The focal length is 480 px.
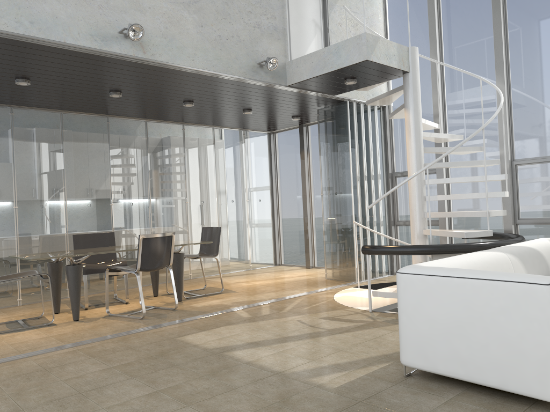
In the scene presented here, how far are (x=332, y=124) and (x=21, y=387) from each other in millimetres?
5375

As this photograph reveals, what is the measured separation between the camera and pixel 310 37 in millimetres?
6507

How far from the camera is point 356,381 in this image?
304cm

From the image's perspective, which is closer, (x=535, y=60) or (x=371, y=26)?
(x=535, y=60)

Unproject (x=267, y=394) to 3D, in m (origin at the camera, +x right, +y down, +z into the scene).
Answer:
(-0.04, 1.14, 2.90)

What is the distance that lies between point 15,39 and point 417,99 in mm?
4258

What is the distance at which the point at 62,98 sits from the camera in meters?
6.18

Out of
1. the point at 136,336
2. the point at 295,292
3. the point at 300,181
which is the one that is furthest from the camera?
the point at 300,181

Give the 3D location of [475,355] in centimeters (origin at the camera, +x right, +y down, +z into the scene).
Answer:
(112, 84, 266)

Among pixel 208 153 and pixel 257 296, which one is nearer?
pixel 257 296

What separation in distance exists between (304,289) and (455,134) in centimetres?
288

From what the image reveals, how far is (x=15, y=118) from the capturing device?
253 inches

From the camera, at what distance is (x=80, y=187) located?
23.0 feet

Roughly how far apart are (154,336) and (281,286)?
2.80m

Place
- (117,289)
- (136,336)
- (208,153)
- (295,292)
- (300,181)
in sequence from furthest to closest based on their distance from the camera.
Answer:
(300,181), (208,153), (117,289), (295,292), (136,336)

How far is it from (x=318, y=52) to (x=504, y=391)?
13.7ft

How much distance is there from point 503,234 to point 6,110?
21.7ft

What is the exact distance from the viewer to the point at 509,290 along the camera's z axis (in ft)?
8.25

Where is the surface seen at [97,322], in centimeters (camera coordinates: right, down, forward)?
(-191, 126, 513)

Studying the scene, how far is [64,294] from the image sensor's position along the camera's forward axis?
681 centimetres

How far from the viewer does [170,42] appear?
16.3 ft

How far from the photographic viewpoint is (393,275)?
750 cm

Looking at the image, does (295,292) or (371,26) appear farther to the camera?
(371,26)
